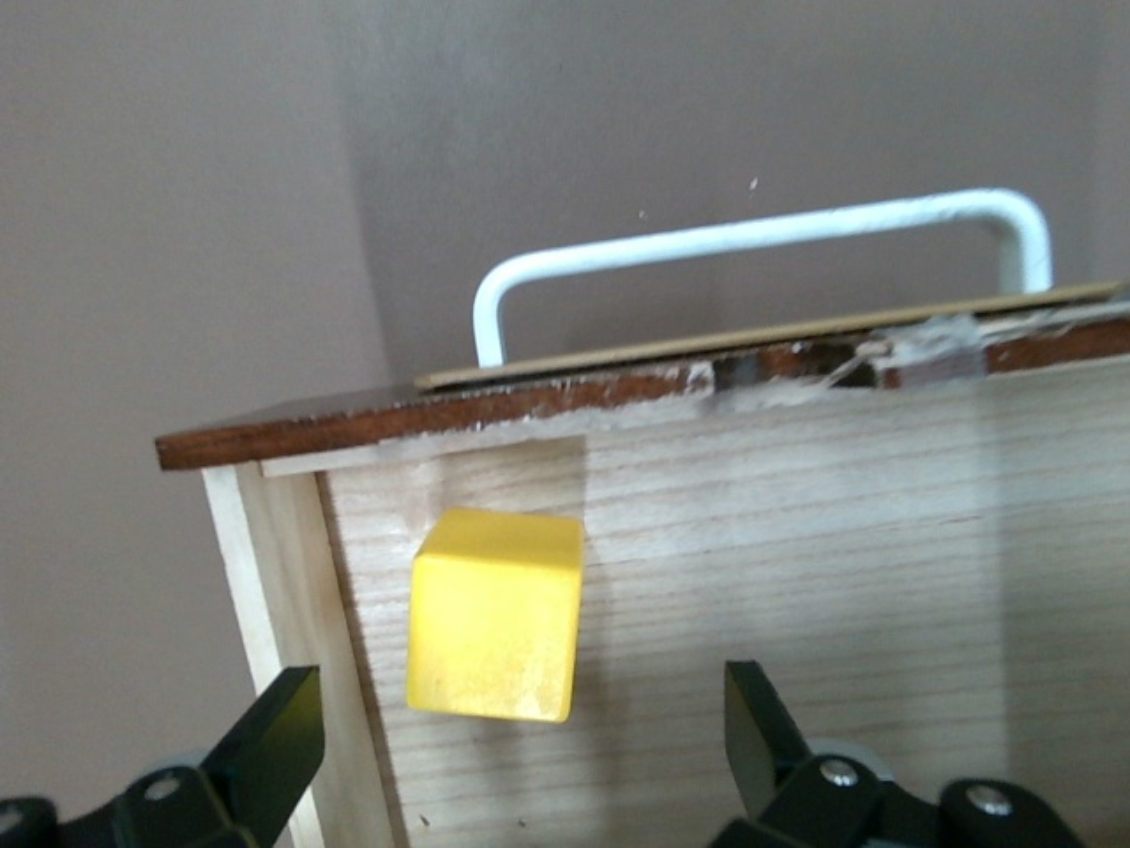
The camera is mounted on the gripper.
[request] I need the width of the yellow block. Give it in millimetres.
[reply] Around 47 mm across.
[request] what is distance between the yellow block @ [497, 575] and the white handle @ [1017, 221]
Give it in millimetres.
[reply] Roughly 175 mm in a straight line.
